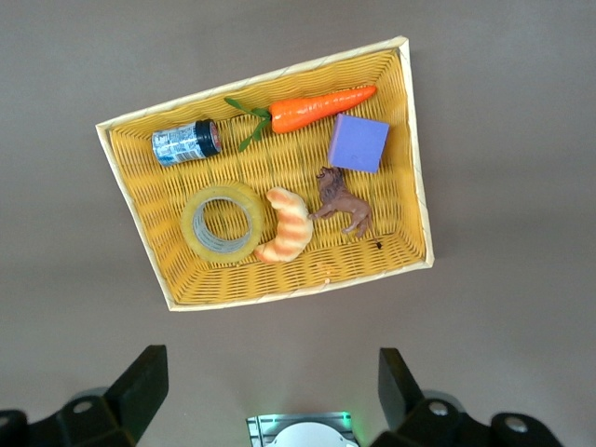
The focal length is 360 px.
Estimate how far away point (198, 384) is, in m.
0.645
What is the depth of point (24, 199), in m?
0.549
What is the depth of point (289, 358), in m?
0.619
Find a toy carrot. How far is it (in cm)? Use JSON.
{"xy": [321, 107], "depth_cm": 45.9}
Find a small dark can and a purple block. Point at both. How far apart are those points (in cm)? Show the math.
Small dark can: at (186, 142), depth ≈ 45.9 cm
Purple block: at (358, 142), depth ≈ 44.3 cm
Difference across the image ≈ 21.7 cm
Depth difference = 45.9 - 44.3 = 1.6 cm
Straight-line distance = √(difference across the image² + depth difference²) = √(21.7² + 1.6²) = 21.8 cm
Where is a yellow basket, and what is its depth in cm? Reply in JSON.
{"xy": [410, 186], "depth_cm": 46.4}
